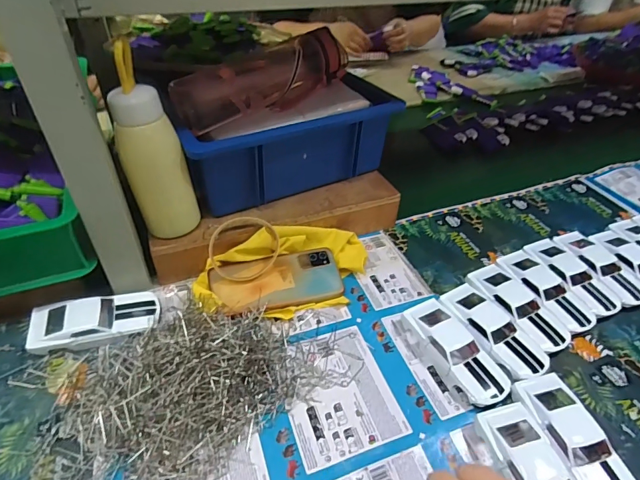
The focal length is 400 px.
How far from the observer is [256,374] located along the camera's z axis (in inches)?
16.04

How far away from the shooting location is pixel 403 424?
1.287 ft

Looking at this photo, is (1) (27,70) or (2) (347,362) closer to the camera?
(1) (27,70)

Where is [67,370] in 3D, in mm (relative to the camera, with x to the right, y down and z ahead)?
(-269, 139, 423)

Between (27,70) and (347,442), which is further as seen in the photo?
(347,442)

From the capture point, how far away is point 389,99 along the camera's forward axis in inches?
22.38

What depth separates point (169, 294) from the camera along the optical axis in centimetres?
49.1

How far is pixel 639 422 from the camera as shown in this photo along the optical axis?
0.403m

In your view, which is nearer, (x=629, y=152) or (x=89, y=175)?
(x=89, y=175)

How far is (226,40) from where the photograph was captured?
687 mm

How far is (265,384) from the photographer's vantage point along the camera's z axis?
1.337 feet

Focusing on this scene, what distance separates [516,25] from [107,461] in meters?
1.789

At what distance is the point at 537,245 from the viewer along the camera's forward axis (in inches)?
22.66

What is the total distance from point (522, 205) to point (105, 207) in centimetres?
63.9

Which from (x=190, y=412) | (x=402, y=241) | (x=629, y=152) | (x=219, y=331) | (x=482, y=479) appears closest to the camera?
(x=482, y=479)

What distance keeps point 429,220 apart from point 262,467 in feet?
1.424

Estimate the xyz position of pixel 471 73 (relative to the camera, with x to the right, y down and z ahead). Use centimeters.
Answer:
(45.6, -49.9, 119.5)

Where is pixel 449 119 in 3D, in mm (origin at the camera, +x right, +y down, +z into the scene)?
(298, -278, 915)

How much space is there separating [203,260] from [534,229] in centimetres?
51.6

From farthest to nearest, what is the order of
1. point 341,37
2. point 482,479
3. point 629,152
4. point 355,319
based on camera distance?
point 341,37, point 629,152, point 355,319, point 482,479

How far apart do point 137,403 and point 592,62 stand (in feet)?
4.398

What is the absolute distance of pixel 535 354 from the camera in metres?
0.440

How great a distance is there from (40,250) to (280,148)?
0.283m
